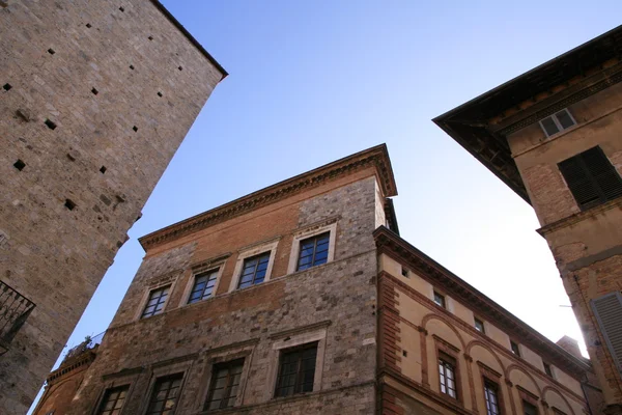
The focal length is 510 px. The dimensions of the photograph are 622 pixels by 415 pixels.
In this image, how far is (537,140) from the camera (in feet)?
35.3

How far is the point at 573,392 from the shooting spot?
1838 cm

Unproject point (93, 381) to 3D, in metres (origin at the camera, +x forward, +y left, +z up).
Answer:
(16.38, 6.97, -5.57)

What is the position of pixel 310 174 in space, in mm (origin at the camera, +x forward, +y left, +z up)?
(18234, 19, 1167)

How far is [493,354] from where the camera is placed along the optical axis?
15.4 m

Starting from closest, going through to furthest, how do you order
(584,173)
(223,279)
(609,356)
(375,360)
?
(609,356) → (584,173) → (375,360) → (223,279)

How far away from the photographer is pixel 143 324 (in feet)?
57.0

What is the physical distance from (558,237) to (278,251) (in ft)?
30.3

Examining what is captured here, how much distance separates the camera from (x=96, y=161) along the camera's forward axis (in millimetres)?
11453

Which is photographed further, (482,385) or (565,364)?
(565,364)

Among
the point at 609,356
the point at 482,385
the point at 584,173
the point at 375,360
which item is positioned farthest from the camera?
the point at 482,385

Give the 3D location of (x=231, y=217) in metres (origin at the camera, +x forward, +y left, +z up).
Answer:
(19.39, 3.01, -0.37)

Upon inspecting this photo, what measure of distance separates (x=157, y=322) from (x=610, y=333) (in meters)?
13.6

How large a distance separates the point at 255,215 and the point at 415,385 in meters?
9.00

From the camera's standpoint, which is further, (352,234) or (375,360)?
(352,234)

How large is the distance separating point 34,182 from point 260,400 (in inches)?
281

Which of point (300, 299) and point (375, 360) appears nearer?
point (375, 360)

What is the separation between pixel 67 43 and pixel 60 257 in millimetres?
5472

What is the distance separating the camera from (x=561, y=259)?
8.77m

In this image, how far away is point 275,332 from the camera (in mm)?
13844

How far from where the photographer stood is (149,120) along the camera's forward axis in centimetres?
1337

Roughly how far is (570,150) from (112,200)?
9.68 metres

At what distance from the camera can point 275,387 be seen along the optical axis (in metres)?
12.6
